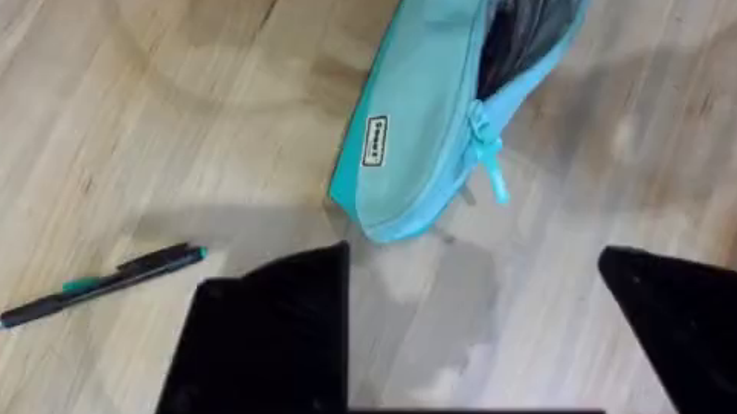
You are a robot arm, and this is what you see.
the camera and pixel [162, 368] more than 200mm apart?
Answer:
Yes.
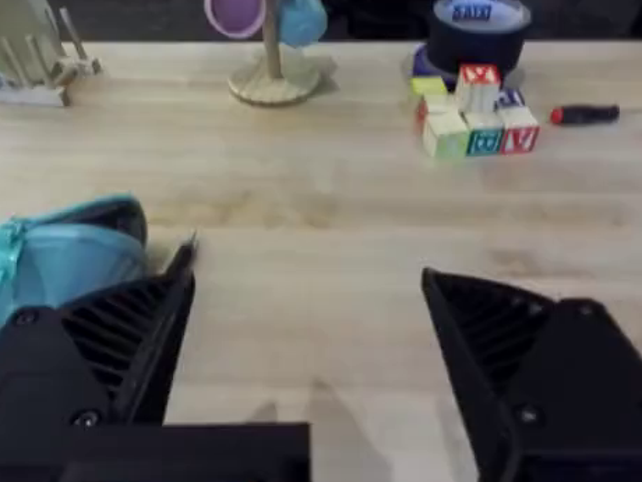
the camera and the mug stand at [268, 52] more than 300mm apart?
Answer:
Yes.
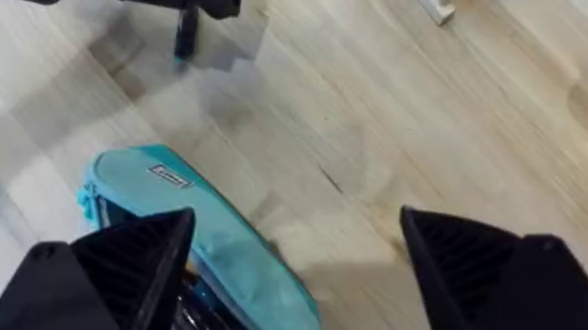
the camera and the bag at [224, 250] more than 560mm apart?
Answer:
No.
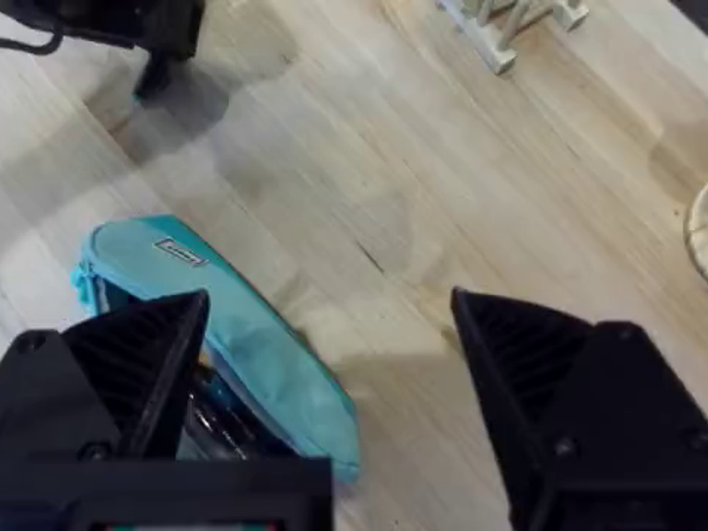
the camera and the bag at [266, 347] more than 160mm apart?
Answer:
Yes.
